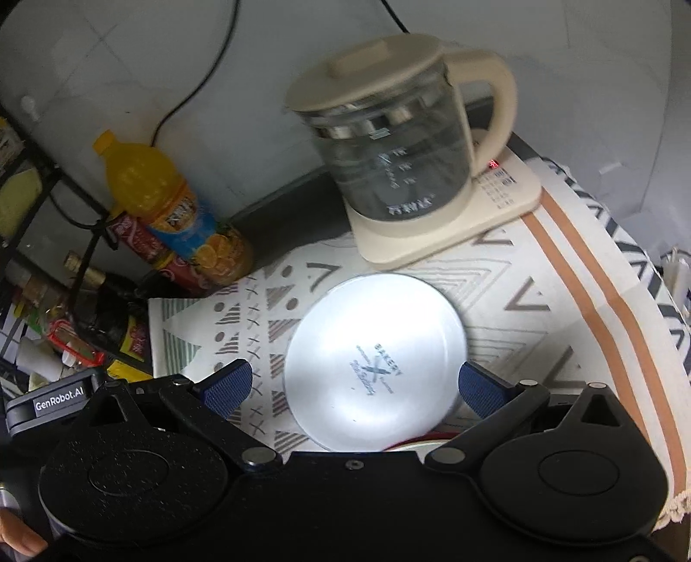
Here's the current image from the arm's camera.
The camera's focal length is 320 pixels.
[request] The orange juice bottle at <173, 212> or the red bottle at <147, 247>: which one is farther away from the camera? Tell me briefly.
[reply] The red bottle is deeper.
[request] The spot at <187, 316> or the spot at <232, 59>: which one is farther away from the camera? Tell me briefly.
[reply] The spot at <187, 316> is deeper.
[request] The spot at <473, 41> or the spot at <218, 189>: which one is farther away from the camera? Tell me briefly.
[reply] The spot at <218, 189> is deeper.
